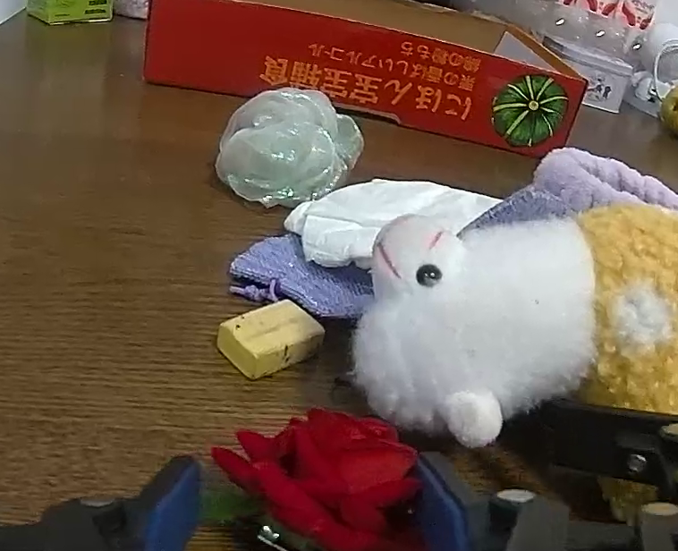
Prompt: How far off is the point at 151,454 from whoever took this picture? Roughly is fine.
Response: 182 mm

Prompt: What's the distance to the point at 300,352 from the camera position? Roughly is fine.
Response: 229 mm

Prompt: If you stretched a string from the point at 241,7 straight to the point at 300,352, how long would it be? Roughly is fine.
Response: 298 mm

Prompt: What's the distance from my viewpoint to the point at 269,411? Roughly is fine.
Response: 209 mm

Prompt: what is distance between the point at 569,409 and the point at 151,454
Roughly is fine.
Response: 118 mm

